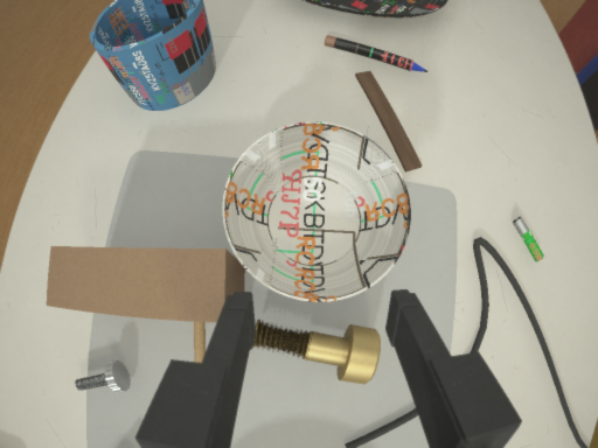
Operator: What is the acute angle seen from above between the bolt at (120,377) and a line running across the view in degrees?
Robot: approximately 20 deg
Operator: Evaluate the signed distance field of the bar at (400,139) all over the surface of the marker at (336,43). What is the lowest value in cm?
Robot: approximately 2 cm
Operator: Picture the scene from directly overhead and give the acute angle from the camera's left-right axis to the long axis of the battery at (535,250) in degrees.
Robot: approximately 57 deg
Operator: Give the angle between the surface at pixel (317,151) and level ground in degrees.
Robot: approximately 54 deg
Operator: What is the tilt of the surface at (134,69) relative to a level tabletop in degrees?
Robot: approximately 89 deg
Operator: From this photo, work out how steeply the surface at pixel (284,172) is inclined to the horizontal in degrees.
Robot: approximately 51 deg
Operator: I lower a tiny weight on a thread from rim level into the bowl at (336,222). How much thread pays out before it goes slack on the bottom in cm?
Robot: approximately 4 cm
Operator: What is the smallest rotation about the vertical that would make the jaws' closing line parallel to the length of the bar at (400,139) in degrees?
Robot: approximately 71 deg
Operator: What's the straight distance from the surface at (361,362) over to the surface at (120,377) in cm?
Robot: approximately 17 cm
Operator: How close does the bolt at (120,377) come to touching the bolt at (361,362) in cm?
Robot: approximately 10 cm
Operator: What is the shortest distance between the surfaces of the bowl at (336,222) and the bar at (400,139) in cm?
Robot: approximately 5 cm
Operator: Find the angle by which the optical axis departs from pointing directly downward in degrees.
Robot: approximately 15 deg
